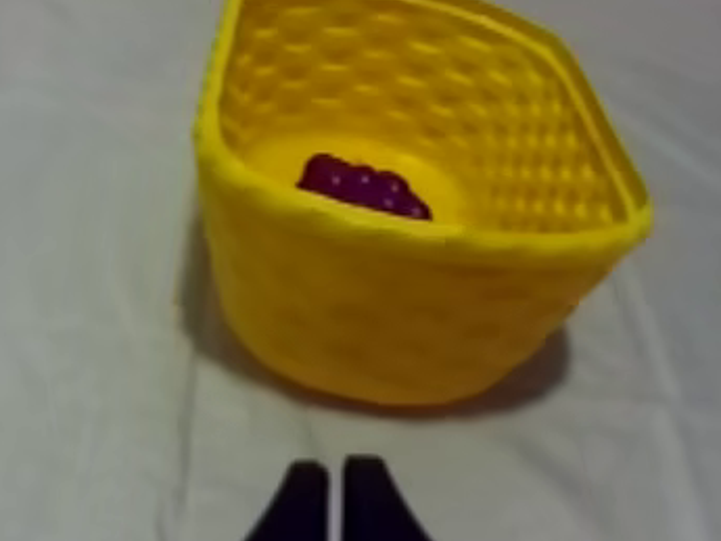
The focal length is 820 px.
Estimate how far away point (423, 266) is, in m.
0.266
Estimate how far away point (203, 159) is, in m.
0.265
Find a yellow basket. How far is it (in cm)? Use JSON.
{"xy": [377, 72], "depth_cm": 44.7}
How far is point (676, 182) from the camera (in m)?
0.541
